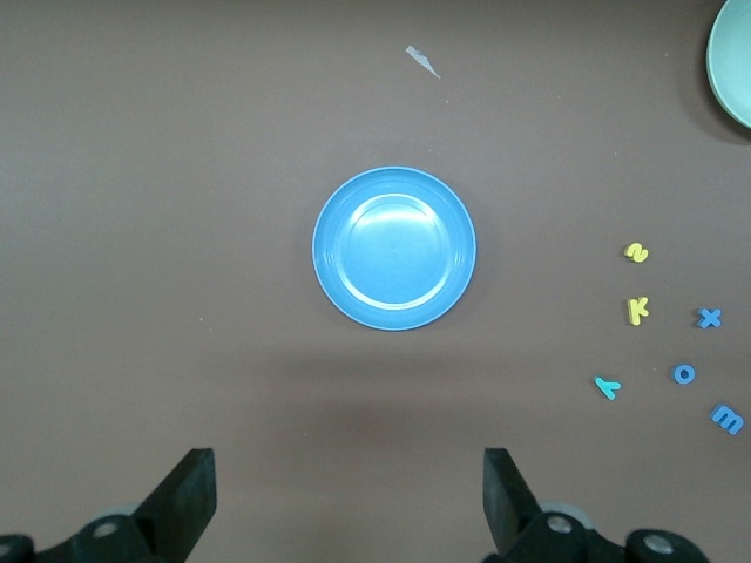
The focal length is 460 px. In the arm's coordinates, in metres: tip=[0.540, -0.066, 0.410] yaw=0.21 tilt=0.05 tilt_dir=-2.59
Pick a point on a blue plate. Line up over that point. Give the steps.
Blue plate: pixel (394, 246)
Spot straight below the gripper: (386, 302)
Gap right in the picture: about 0.011 m
Gap up in the picture: about 0.068 m
Picture right, in the arm's axes = (cos(yaw), sin(yaw)) = (cos(0.21), sin(0.21)) = (0.978, 0.208)
Picture up, in the arm's axes = (-sin(yaw), cos(yaw)) = (-0.208, 0.978)
Move = gap right * picture right + gap up * picture up = 0.011 * (0.978, 0.208) + 0.068 * (-0.208, 0.978) = (-0.003, 0.069) m
Goal = tip + move = (0.540, -0.066) + (-0.003, 0.069) = (0.537, 0.003) m
Length of the move = sqrt((-0.003)^2 + 0.069^2) = 0.069 m
Lined up before the move (within 0.02 m)? 0.069 >= 0.02, so no
